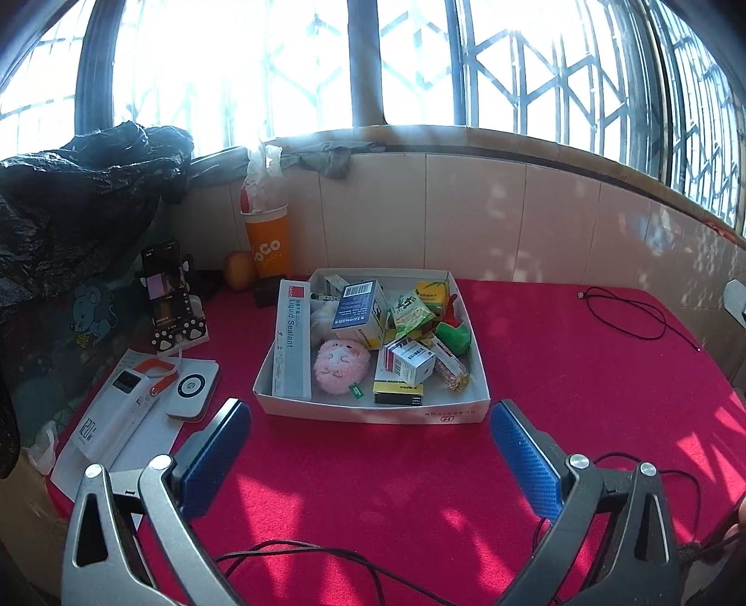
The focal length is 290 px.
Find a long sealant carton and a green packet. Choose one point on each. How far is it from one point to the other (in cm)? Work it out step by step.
Long sealant carton: at (292, 345), depth ≈ 33.1 cm
Green packet: at (410, 313), depth ≈ 34.0 cm
Difference in the image plane ≈ 14.6 cm
Depth difference = 34.0 - 33.1 = 0.9 cm
Straight-line distance = sqrt(difference in the image plane^2 + depth difference^2) = sqrt(14.6^2 + 0.9^2) = 14.6 cm
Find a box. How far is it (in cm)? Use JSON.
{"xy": [373, 412], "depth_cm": 27.4}
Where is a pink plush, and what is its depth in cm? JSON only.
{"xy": [341, 366], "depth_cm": 31.7}
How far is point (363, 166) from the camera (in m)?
0.472
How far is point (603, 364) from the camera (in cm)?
33.0
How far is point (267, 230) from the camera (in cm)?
46.0
